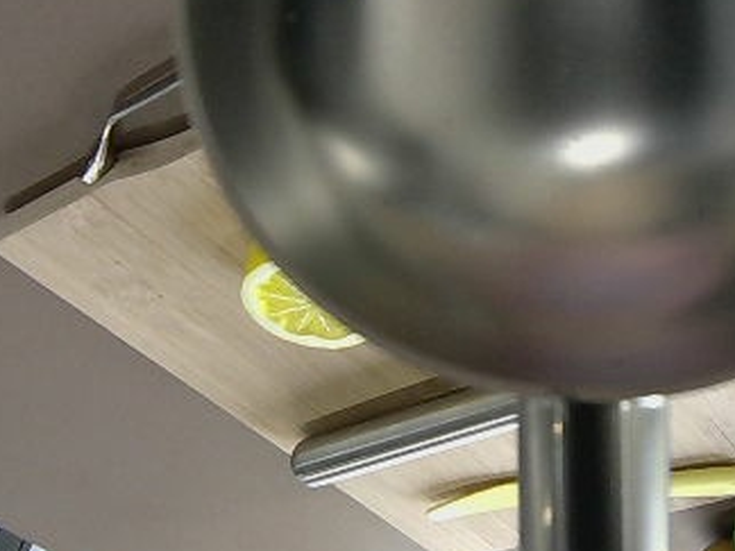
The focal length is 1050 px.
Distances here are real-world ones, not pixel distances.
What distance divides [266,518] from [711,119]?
57.0 cm

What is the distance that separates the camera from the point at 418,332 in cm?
11.0

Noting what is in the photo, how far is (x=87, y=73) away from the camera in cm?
39.5

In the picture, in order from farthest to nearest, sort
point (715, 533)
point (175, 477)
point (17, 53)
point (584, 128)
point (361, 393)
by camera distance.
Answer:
point (175, 477), point (715, 533), point (361, 393), point (17, 53), point (584, 128)

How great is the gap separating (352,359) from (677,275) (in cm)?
37.5

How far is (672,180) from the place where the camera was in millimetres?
105

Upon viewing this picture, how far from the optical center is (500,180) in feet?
0.341

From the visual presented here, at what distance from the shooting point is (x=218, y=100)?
11.6 centimetres

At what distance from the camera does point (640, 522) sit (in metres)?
0.104

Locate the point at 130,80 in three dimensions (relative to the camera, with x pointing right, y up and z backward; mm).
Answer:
(-86, 72, -393)

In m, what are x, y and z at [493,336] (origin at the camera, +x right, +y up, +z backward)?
(0.013, -0.006, -0.107)

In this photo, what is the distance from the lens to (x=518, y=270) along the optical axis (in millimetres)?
105

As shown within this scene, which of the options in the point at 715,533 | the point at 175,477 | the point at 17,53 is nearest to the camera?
the point at 17,53

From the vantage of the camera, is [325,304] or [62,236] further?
[62,236]

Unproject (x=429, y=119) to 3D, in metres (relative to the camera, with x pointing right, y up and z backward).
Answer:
(0.006, 0.016, -0.105)

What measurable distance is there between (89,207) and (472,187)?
13.44 inches

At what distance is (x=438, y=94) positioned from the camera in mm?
105

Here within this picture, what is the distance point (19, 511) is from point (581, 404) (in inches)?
24.79

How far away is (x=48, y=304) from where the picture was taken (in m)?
0.510

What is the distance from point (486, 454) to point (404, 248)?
433 millimetres

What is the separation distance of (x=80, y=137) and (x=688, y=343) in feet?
1.144

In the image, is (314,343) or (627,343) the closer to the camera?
(627,343)

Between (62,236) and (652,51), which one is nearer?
(652,51)
